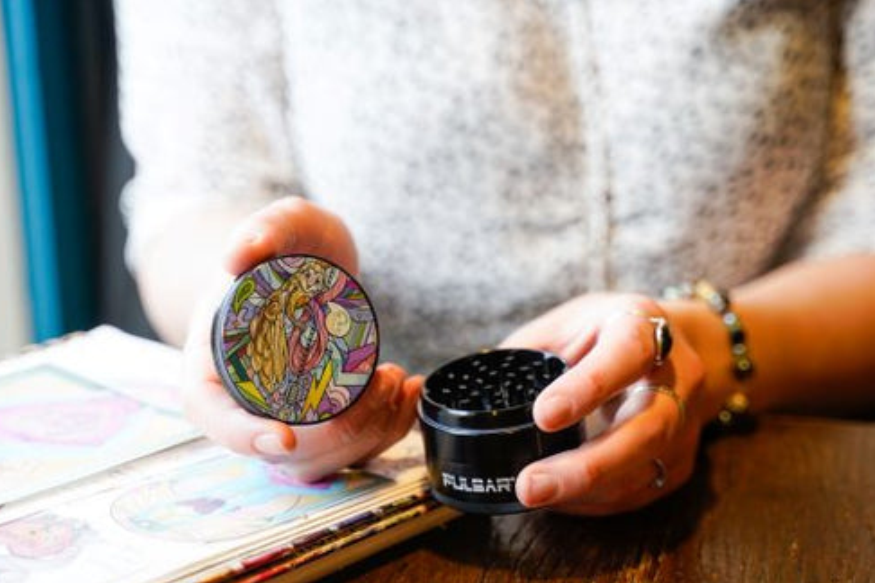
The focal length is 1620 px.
Input: The black grinder or the beaded bracelet at (735, 340): which one is nearer the camera? Tell me briefly.
Output: Should be the black grinder.
Input: So how far away from us is pixel (197, 495) in this picture? A rough figure will do. Tell me briefly.
Output: Around 0.59 meters.
Input: Which object has the greater depth, the grinder lid or pixel (589, 152)? Answer in a sentence.
Output: I think pixel (589, 152).
Input: Find the distance between pixel (787, 103) and the camera. A rough figure will do. Tell me briefly.
Output: Estimated at 0.79 meters.
